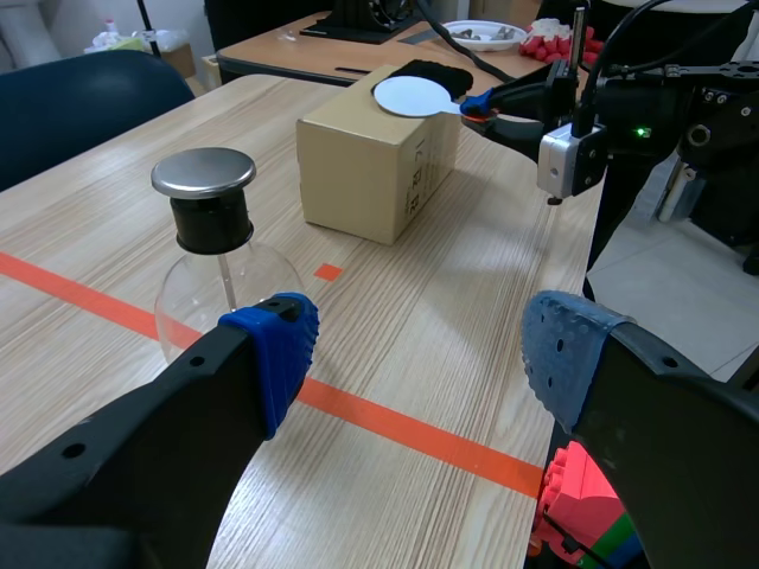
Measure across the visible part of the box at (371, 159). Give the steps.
True span ≈ 14.0 cm
Endpoints: (312, 112), (425, 202)
Span in pixels = √((425 − 312)² + (202 − 112)²) = 144 px
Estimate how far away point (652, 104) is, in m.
0.334
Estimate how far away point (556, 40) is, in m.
0.840
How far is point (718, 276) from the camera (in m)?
1.600
